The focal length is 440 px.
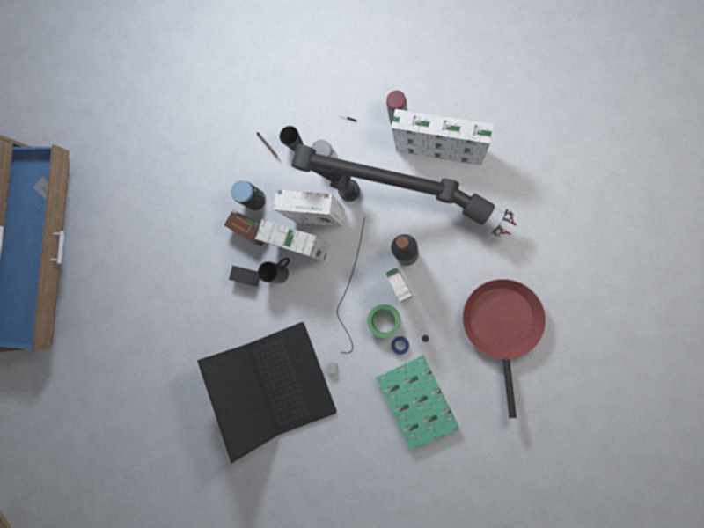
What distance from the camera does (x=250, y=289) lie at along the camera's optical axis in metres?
1.495

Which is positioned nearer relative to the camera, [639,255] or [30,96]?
[639,255]

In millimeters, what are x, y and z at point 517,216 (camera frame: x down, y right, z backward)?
(-147, 517, -1370)

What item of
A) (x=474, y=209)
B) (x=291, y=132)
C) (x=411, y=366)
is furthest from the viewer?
(x=291, y=132)

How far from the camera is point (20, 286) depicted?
1.534m

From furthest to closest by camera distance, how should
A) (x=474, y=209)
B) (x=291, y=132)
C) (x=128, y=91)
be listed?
(x=128, y=91)
(x=291, y=132)
(x=474, y=209)

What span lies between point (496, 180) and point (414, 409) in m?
0.761

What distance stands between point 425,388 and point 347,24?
1.250m

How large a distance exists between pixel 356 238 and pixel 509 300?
51.9 centimetres

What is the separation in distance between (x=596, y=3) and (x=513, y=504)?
5.150 feet

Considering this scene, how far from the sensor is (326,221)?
138.4 cm

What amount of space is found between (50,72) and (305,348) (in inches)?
57.94

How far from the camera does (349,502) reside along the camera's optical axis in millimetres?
1382

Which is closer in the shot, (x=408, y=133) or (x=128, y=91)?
(x=408, y=133)

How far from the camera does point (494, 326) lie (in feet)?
4.431

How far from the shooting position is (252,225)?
4.713 feet

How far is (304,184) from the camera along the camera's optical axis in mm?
1494

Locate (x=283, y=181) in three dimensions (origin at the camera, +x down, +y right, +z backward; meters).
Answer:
(-0.284, -0.235, -1.507)

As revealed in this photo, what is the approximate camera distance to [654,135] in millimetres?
1324

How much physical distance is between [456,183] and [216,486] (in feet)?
4.095

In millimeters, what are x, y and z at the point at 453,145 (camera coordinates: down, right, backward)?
(-347, 298, -1282)

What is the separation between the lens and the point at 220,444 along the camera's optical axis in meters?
1.467
